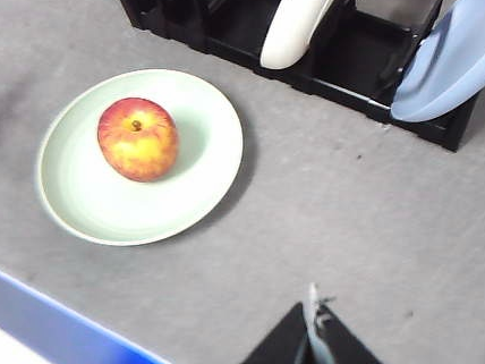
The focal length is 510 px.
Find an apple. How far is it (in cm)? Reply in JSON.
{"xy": [137, 133], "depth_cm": 45.3}
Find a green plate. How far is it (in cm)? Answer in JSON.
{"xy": [102, 206], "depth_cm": 49.2}
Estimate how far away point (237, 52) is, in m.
0.55
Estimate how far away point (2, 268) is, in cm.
47.6
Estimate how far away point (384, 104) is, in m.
0.51
